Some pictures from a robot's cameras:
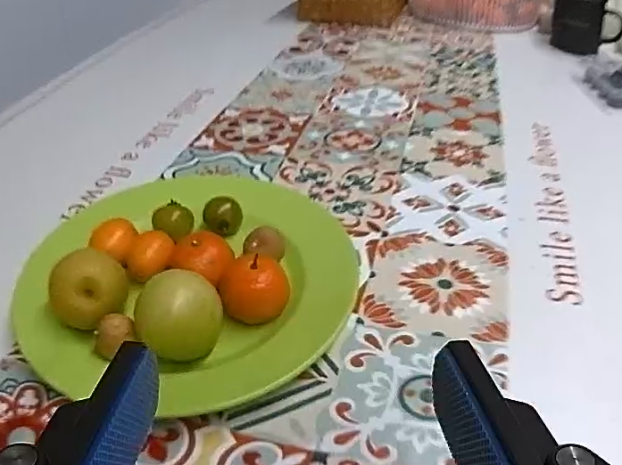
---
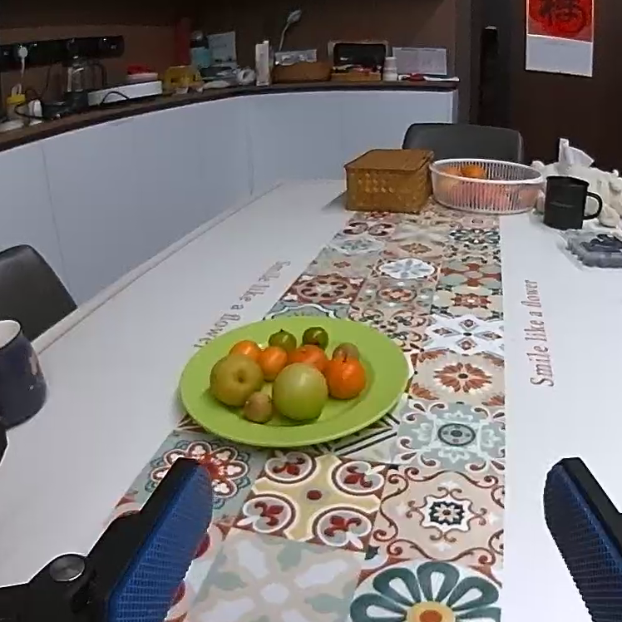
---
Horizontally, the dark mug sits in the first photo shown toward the right.
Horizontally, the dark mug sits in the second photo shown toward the left.
